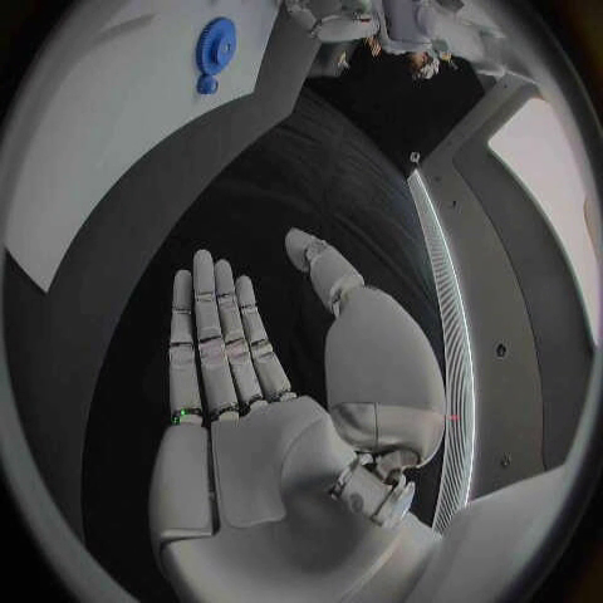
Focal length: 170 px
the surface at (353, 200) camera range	120.5 cm
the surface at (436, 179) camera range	203.9 cm
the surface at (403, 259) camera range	138.6 cm
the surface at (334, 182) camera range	114.9 cm
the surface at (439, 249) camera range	186.5 cm
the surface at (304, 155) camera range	107.2 cm
